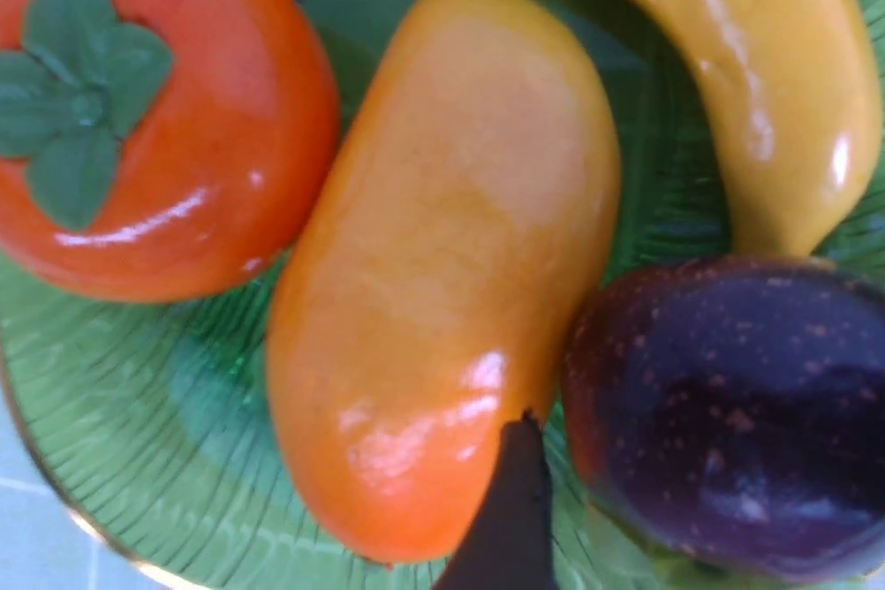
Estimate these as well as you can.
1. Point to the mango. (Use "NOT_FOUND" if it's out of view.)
(437, 264)
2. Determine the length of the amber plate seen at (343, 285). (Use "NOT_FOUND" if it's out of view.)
NOT_FOUND
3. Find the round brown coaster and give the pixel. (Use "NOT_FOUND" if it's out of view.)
NOT_FOUND
